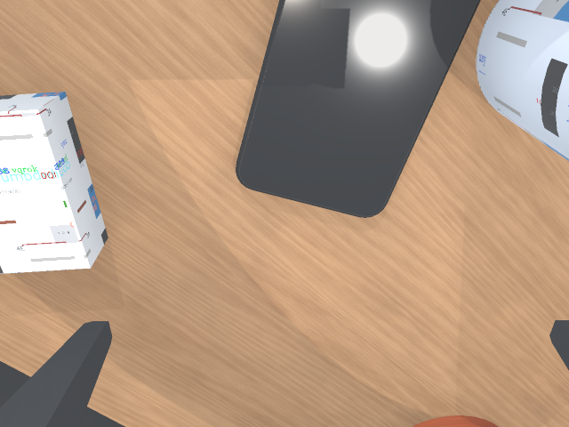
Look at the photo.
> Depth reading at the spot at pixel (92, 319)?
around 261 mm
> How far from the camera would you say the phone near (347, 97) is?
around 193 mm
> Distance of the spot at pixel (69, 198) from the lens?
around 195 mm
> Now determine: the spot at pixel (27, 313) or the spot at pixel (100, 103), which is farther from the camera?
the spot at pixel (27, 313)
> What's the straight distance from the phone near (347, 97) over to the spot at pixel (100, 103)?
around 107 mm
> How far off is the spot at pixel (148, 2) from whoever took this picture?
around 181 mm
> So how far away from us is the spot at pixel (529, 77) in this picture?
around 151 mm
